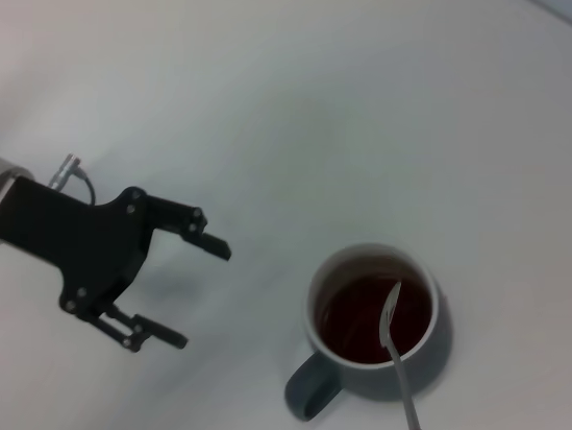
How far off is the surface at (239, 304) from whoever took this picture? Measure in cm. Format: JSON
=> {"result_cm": 47.8}
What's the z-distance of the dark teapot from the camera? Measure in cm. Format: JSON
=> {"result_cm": null}
